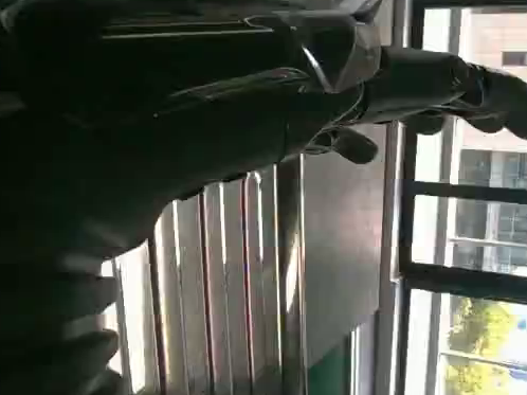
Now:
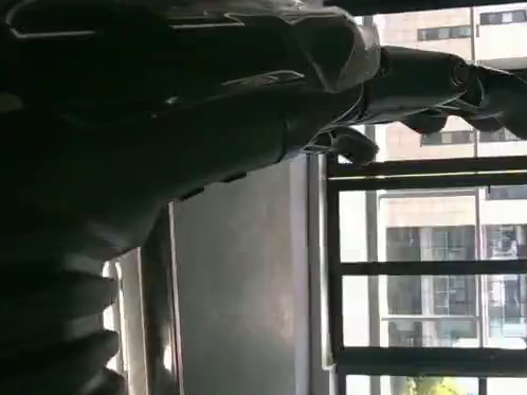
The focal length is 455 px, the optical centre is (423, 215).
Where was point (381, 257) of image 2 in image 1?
[453, 179]
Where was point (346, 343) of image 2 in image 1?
[413, 259]
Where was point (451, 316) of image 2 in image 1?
[514, 243]
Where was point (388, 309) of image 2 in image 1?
[455, 231]
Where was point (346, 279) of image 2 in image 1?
[418, 197]
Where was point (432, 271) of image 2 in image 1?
[500, 198]
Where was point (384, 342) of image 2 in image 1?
[448, 262]
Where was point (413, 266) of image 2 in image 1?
[482, 191]
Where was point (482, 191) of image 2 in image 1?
out of view
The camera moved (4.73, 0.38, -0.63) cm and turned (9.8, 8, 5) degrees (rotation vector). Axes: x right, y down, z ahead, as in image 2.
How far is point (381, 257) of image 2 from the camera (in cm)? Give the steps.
In image 1: (453, 179)
Lens distortion: small
Without the rotation = (453, 179) rotated by (-9.8, -8, -5) degrees = (389, 257)
Disparity in x = 389 - 381 = 8 px, too small to triangulate
Estimated depth: about 241.3 cm
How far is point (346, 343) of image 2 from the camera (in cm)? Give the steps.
In image 1: (413, 259)
Lens distortion: small
Without the rotation = (413, 259) rotated by (-9.8, -8, -5) degrees = (355, 344)
Disparity in x = 355 - 346 = 9 px, too small to triangulate
Estimated depth: about 248.8 cm
